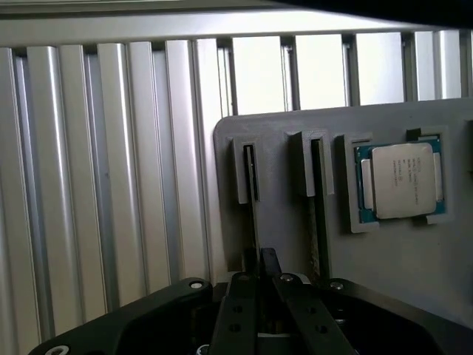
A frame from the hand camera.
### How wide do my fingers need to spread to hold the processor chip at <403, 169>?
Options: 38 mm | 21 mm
38 mm

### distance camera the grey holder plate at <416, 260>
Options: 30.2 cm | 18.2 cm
18.2 cm

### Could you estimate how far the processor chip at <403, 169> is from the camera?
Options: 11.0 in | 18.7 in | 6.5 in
6.5 in

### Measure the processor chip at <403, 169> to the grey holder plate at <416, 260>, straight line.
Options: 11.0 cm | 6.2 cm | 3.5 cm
6.2 cm

